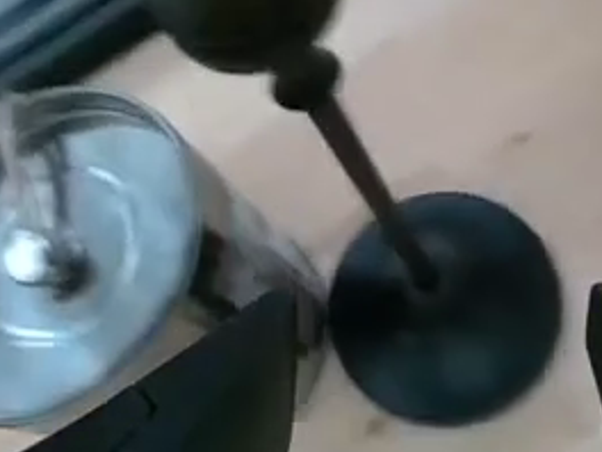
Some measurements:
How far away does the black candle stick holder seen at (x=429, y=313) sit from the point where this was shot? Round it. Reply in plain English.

21 centimeters.

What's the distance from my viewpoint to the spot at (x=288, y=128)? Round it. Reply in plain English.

26 centimeters.

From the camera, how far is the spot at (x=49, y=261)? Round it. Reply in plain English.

The camera is 16 centimeters from the spot at (x=49, y=261).

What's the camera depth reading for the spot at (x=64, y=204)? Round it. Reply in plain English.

Looks like 17 centimeters.

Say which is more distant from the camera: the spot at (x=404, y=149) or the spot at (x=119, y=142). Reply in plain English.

Looks like the spot at (x=404, y=149).

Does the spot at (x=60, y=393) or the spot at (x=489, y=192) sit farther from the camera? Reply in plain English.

The spot at (x=489, y=192), by depth.

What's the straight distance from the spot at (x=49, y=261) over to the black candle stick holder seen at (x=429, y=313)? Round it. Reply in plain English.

Best guess: 11 centimeters.

